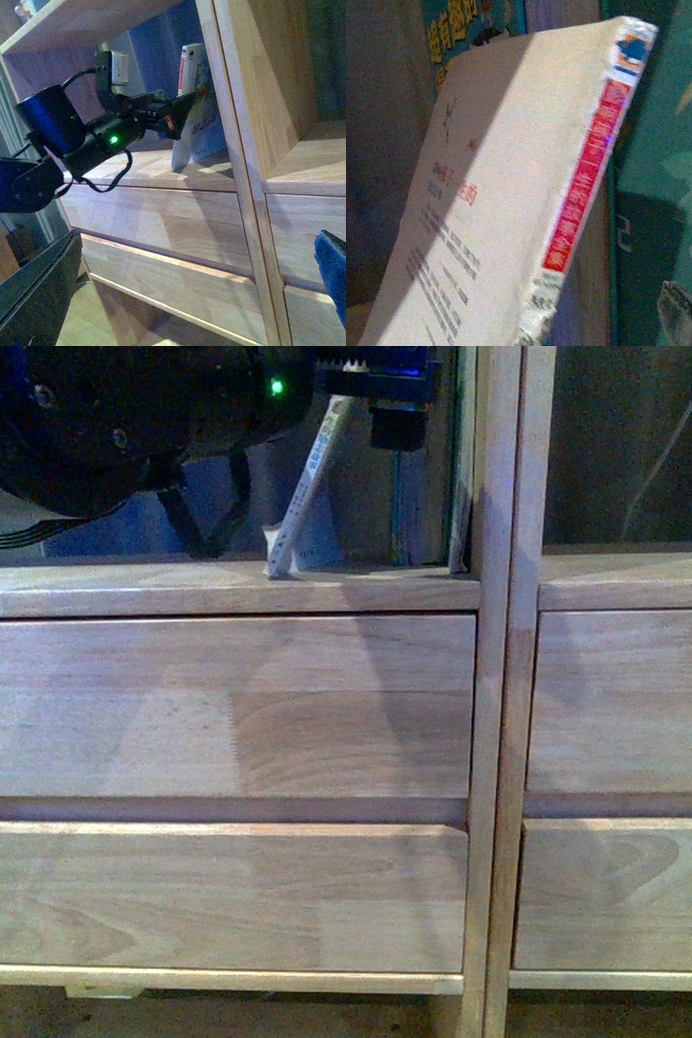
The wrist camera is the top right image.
required lateral move for the red spine label at (598, 144): right
Image-frame vertical shift to point the jaws at the red spine label at (598, 144): up
the red spine label at (598, 144) distance along gripper axis (centimetres): 1.1
